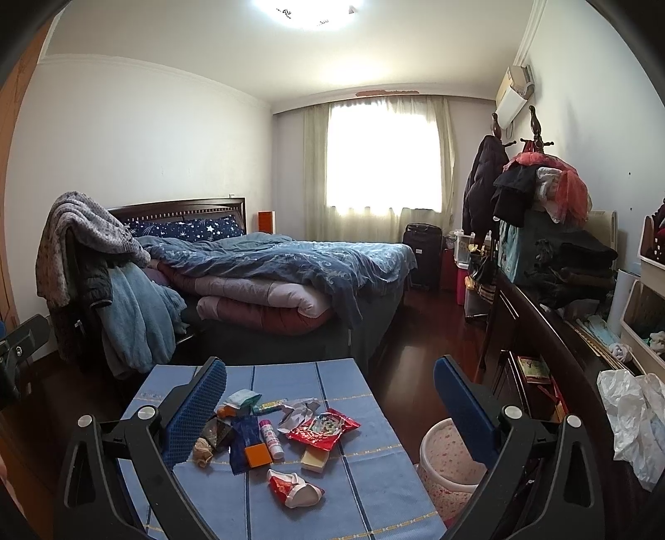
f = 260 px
- Where in the image do you see the tan crumpled wad, and how far from the camera (in m)? Answer "missing" if you can't see it.
- (204, 449), 0.317m
- Do you have the yellow block in sight?
- yes
- Figure out whether pixel (371, 325) or the teal packet is nearer the camera. Answer "missing" if you can't see it.
- the teal packet
- How far off is the dark blue wrapper at (243, 436) from pixel (410, 208)? Answer "missing" if you can't see it.
- 3.027m
